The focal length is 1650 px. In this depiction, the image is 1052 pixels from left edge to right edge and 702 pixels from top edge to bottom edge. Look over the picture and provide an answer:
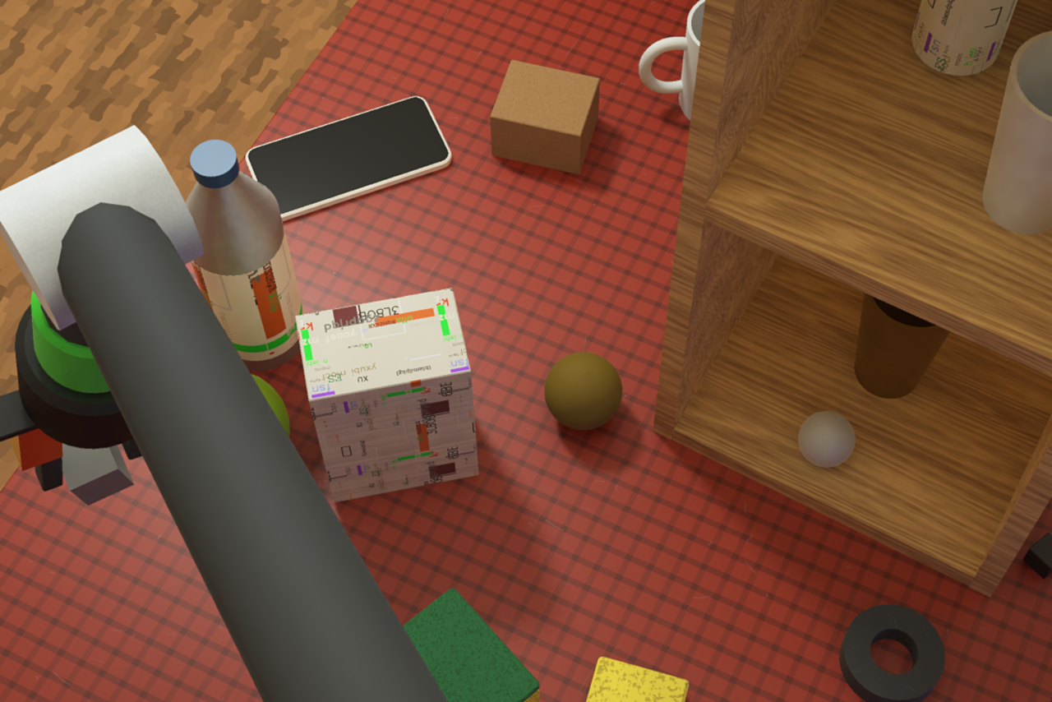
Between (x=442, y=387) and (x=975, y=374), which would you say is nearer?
(x=442, y=387)

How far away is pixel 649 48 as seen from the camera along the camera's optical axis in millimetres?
1302

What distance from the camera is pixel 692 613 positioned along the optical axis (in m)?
1.14

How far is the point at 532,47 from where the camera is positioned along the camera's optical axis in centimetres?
139.8

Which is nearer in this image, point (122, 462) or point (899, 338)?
point (122, 462)

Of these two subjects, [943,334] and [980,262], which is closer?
[980,262]

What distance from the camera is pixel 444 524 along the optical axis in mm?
1171

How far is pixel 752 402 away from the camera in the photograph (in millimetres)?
1202

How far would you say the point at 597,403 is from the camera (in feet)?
3.83

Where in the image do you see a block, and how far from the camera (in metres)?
[94,472], 0.892 metres

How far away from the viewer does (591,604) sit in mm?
1139

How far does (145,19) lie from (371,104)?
1223mm

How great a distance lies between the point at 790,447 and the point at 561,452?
0.541ft

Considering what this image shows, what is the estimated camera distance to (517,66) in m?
1.32

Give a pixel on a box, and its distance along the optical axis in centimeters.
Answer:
(545, 117), 129.5 centimeters

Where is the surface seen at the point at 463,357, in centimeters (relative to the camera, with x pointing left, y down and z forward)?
(4.1, 0.4, 106.7)

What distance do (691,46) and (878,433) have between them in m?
0.34

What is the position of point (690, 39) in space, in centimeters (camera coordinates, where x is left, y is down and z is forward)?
(-12.9, -24.4, 128.6)

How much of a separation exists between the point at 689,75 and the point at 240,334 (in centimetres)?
41.6
